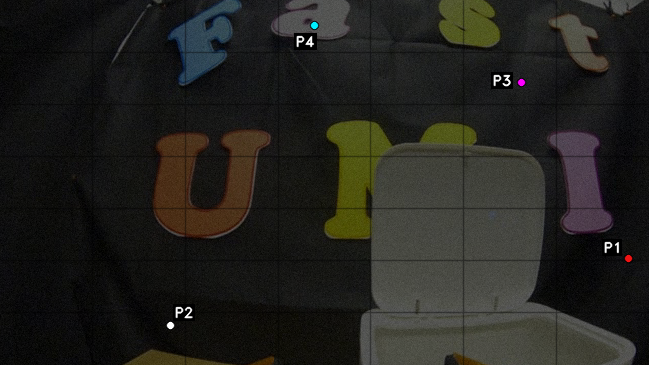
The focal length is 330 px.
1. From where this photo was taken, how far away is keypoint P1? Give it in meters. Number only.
0.514
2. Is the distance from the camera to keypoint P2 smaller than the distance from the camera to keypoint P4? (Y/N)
Y
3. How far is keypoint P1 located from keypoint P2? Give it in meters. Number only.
1.134
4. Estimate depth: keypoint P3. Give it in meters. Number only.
0.720
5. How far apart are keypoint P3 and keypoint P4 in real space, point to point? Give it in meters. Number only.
0.575
